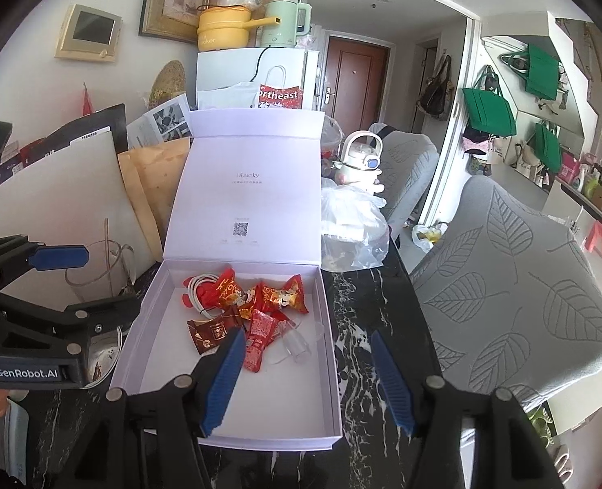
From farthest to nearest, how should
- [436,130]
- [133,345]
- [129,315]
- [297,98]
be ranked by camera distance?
[436,130]
[297,98]
[133,345]
[129,315]

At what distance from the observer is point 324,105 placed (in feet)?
11.41

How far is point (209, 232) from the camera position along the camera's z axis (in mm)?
332

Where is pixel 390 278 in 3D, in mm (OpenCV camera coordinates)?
(155, 57, 414)

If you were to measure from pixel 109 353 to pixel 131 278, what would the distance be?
12.0 centimetres

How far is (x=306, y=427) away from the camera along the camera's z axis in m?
0.21

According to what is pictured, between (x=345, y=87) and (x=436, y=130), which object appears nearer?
(x=436, y=130)

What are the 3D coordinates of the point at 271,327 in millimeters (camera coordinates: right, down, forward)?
(-37, 101, 294)

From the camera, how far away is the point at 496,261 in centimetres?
34.9

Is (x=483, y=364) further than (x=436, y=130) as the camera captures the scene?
No

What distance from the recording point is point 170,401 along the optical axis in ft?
0.20

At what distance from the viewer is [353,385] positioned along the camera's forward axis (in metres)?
0.25

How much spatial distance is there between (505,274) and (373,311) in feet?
0.83

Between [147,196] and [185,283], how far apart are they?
0.17 meters

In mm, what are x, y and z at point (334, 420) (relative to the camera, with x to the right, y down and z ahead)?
(29, 154, 179)

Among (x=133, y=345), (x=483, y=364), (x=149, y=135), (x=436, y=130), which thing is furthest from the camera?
(x=436, y=130)

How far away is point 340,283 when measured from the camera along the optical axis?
1.284ft

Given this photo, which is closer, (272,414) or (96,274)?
(272,414)

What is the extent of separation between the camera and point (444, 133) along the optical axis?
1611 millimetres

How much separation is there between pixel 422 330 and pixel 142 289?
44.0 cm

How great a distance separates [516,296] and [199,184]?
0.54 m

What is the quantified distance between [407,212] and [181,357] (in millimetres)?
581

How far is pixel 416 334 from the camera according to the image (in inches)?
12.52
